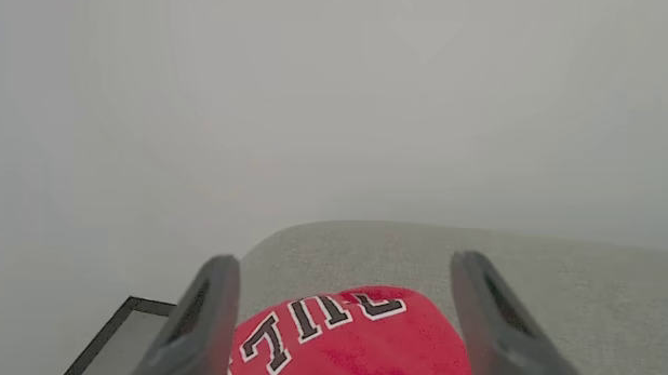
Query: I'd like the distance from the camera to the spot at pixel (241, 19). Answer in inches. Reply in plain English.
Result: In camera coordinates, the spot at pixel (241, 19) has a depth of 20.5 inches.
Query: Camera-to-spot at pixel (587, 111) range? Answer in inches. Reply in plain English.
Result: From where the picture was taken, the spot at pixel (587, 111) is about 18.5 inches away.
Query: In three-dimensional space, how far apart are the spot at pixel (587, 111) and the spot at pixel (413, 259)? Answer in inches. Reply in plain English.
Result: In the real scene, the spot at pixel (587, 111) and the spot at pixel (413, 259) are separated by 8.1 inches, point to point.
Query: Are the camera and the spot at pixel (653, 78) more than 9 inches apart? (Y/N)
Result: Y.
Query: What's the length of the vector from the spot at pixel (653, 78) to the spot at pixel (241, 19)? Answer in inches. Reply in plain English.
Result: Going straight from the spot at pixel (653, 78) to the spot at pixel (241, 19) covers 14.7 inches.
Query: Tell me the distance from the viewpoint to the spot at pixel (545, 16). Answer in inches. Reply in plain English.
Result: Looking through the camera, the spot at pixel (545, 16) is about 17.3 inches away.
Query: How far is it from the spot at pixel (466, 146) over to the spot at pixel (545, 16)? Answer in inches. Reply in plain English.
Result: A string stretched from the spot at pixel (466, 146) to the spot at pixel (545, 16) would measure 5.5 inches.
